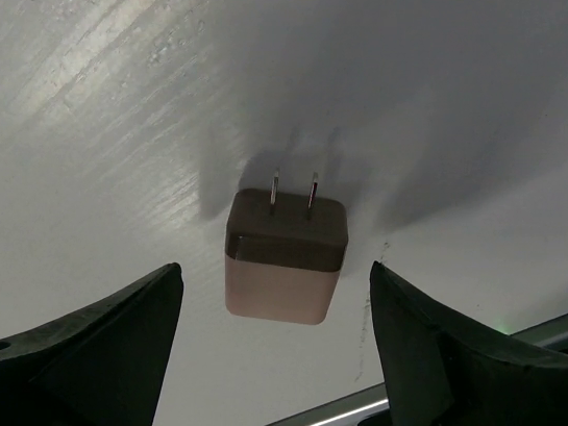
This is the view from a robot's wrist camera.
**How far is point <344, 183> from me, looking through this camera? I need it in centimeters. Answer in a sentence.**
It's roughly 15.2 centimeters from the lens.

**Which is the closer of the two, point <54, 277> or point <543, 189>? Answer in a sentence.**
That's point <543, 189>.

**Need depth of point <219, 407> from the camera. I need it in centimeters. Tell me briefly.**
Approximately 24.7 centimeters.

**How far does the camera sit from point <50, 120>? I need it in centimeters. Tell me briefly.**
14.6 centimeters.

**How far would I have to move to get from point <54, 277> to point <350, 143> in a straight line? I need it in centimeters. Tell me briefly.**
Approximately 15.0 centimeters.

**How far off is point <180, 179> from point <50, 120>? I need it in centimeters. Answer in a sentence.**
That's roughly 4.9 centimeters.

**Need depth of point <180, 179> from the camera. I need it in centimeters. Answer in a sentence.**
The camera is 15.6 centimeters from point <180, 179>.

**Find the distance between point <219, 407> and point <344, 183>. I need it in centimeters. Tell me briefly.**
Best guess: 17.3 centimeters.

